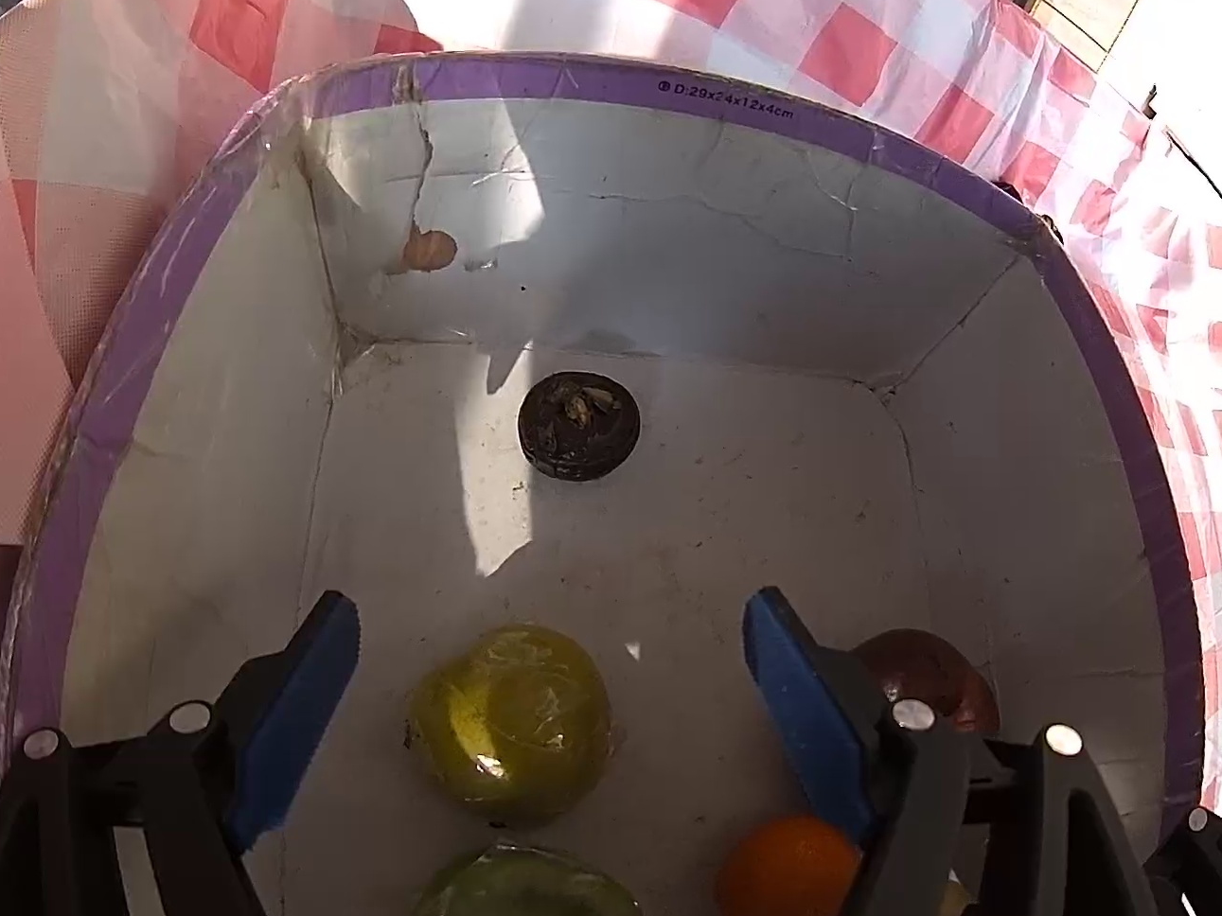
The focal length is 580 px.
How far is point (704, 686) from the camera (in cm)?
17.4
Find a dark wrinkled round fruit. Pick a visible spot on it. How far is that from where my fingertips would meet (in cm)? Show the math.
Where the fingertips would meet: at (552, 599), depth: about 13.1 cm
Dark wrinkled round fruit: at (579, 420), depth: about 18.4 cm
Forward = object depth - fingertip depth = 18.4 - 13.1 = 5.3 cm
Right of the fingertips: about 0.9 cm
Down from the fingertips: about -4.3 cm
Total distance = sqrt(forward^2 + right^2 + down^2) = sqrt(5.3^2 + 0.9^2 + (-4.3)^2) = 6.9 cm
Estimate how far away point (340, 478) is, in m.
0.189
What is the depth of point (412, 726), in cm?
14.9
